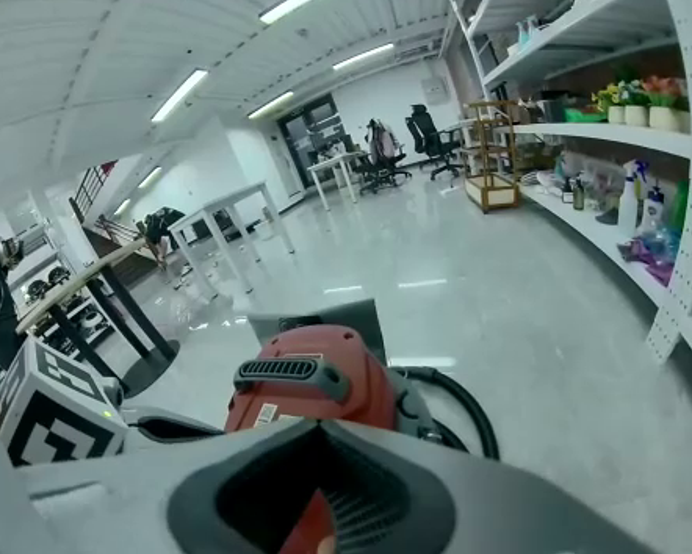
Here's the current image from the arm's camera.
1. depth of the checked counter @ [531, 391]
I can't find the checked counter in this picture.
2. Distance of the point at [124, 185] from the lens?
4.40 m
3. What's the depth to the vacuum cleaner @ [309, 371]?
0.23 m
